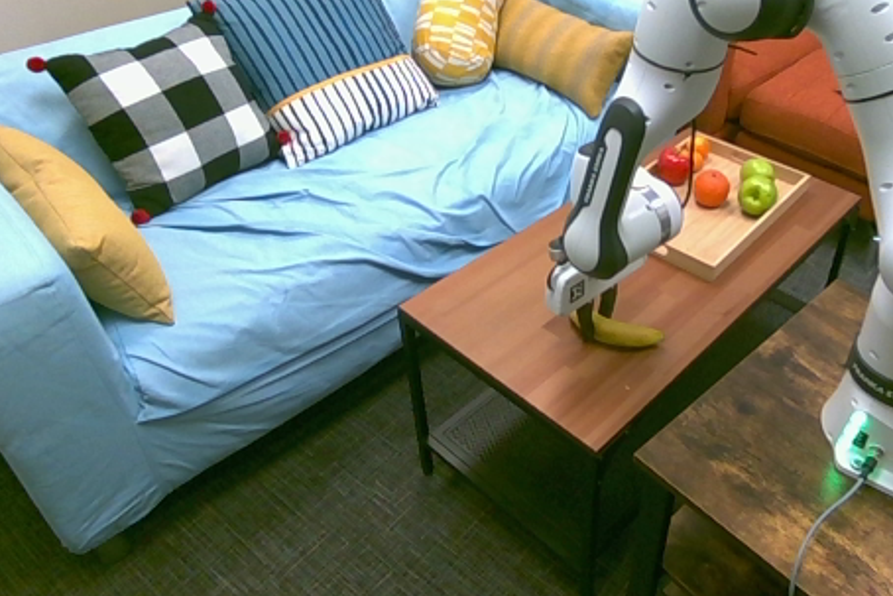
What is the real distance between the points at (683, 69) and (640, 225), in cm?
21.2
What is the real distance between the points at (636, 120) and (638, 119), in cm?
0.4
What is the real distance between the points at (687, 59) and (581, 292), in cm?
42.5
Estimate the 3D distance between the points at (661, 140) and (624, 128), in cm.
4.7
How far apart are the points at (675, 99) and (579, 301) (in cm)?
39.4
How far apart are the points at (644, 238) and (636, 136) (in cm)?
15.1
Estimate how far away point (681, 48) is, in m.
0.890
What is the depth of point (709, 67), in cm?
91.0
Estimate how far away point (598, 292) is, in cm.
121.6
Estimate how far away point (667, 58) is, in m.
0.903
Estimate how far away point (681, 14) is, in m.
0.873
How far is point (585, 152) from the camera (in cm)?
110.0
